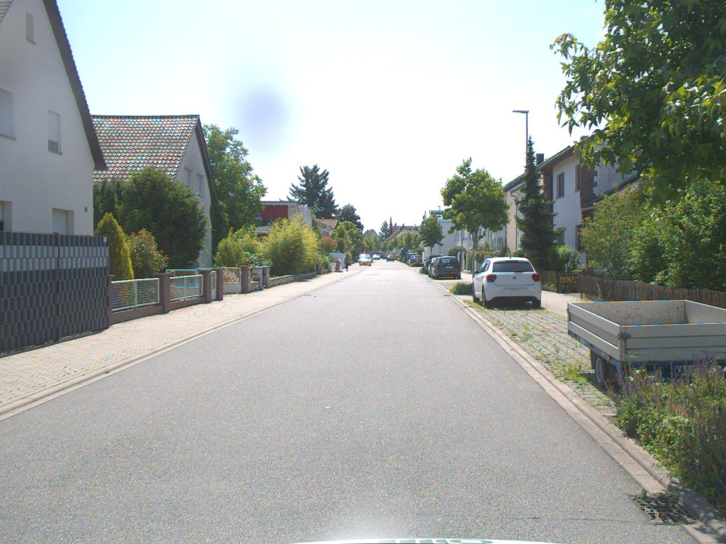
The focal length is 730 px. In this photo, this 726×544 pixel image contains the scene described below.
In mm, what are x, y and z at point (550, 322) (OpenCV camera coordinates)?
(4274, 1091, 16532)

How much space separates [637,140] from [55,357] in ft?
30.3

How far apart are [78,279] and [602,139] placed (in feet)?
36.3

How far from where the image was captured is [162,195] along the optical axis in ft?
98.1

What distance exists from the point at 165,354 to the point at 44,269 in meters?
2.82

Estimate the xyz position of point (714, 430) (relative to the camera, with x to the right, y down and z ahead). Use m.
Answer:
(2.44, 1.05, 5.00)

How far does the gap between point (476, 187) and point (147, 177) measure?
1334 centimetres

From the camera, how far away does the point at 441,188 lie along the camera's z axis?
31297 mm

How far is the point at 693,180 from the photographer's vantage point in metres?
6.13

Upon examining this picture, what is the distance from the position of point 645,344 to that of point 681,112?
3.02 metres

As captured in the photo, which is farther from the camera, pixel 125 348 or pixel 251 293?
pixel 251 293

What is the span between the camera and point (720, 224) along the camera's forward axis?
1542 cm

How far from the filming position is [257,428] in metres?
6.68

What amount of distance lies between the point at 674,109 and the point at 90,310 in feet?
41.1

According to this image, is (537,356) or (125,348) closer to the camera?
(537,356)

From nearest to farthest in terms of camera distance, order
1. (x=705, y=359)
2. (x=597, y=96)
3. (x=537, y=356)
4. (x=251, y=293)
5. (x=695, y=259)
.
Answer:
(x=597, y=96) → (x=705, y=359) → (x=537, y=356) → (x=695, y=259) → (x=251, y=293)

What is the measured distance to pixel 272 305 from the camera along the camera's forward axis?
2330cm

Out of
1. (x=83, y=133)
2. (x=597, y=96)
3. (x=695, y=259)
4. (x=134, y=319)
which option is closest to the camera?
(x=597, y=96)

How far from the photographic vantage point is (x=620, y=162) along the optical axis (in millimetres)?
6124

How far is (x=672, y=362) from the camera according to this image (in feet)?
24.5

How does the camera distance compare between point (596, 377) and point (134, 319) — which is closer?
point (596, 377)

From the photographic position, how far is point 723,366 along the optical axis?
24.6 feet

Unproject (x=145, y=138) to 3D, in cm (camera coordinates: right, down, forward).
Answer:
(-1066, -628, 3646)
